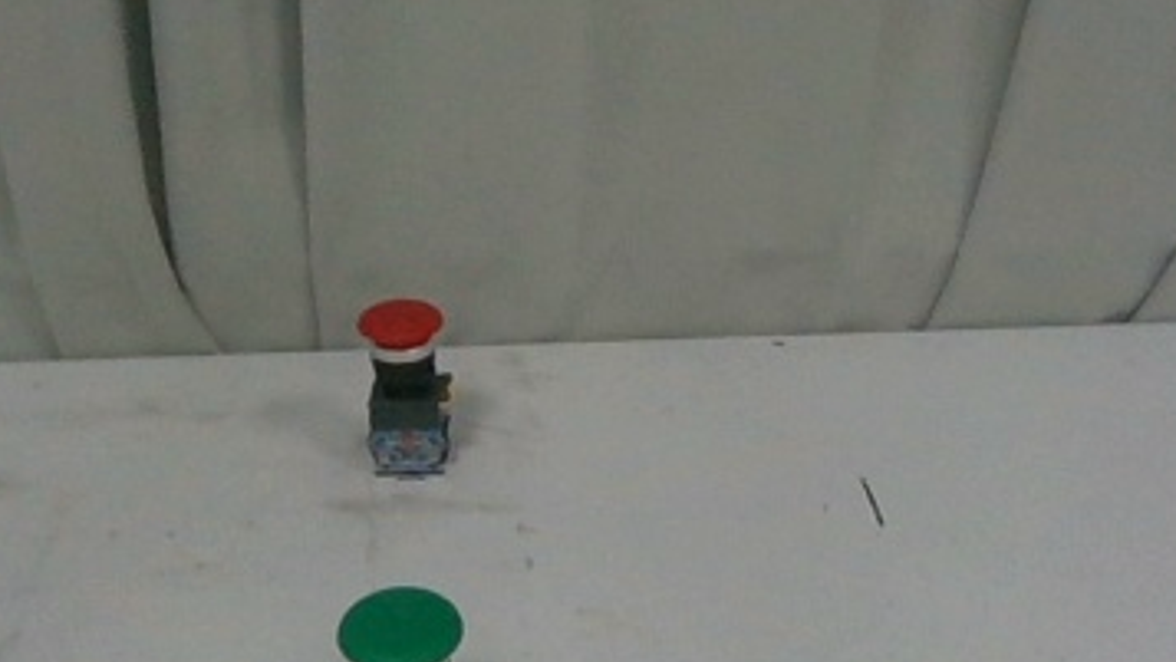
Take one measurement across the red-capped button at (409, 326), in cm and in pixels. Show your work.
Actual size: about 3.8 cm
Endpoints: (357, 326), (443, 326)
Apparent size = 443 - 357 = 86 px
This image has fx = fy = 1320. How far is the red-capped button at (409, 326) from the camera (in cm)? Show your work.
Depth = focal length * actual size / apparent size = 1320 * 3.8 / 86 = 58.3 cm
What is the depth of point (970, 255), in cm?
68.7
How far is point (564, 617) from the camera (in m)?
0.522
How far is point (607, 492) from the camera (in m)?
0.595
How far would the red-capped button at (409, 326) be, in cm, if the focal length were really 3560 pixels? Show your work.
Depth = focal length * actual size / apparent size = 3560 * 3.8 / 86 = 157.3 cm
